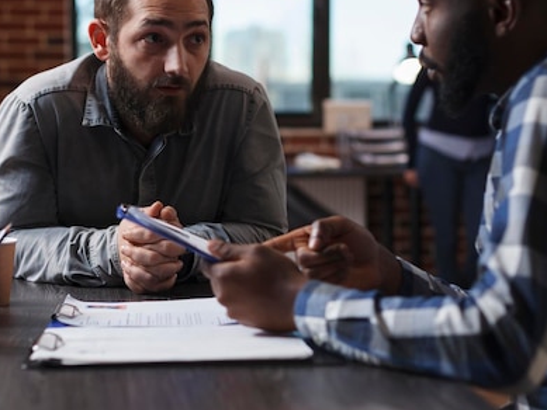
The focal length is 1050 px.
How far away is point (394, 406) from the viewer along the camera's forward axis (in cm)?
98

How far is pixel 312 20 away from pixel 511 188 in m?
5.06

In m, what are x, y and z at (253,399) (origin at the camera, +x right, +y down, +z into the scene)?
(-0.02, 0.18, 0.99)

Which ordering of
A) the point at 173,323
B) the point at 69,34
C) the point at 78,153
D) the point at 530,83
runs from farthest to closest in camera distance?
the point at 69,34 > the point at 78,153 > the point at 173,323 > the point at 530,83

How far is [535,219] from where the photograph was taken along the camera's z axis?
1.00 m

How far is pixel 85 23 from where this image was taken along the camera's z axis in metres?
5.73

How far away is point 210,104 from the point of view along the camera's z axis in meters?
2.17

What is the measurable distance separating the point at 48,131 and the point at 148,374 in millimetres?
1047

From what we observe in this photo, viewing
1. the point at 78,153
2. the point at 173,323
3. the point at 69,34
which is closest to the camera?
the point at 173,323

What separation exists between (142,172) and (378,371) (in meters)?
1.08

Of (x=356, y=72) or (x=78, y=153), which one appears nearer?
(x=78, y=153)

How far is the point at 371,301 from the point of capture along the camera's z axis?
1100 mm

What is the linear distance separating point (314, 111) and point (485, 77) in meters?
4.81

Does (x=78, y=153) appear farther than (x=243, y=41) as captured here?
No

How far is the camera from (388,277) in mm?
1407

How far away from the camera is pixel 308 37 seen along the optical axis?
599cm

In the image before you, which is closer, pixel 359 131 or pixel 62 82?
pixel 62 82

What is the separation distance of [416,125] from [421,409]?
3971 millimetres

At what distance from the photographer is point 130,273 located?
1626 mm

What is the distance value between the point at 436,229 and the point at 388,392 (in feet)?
12.4

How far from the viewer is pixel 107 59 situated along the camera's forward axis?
2175 mm

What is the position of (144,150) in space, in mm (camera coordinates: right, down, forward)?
(-261, -109, 2102)

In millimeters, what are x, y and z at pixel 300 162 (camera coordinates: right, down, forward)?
(137, -220, 5354)
